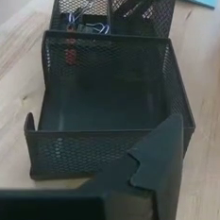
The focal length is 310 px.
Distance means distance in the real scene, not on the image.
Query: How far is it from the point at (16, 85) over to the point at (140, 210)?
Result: 25.7 centimetres
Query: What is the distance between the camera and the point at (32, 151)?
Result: 21.1 centimetres
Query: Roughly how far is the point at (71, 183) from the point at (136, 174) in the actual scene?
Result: 16.9 centimetres
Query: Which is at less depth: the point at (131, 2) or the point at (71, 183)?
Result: the point at (71, 183)
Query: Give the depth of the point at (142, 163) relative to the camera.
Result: 7.2 centimetres
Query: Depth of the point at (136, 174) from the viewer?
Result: 6.7 centimetres
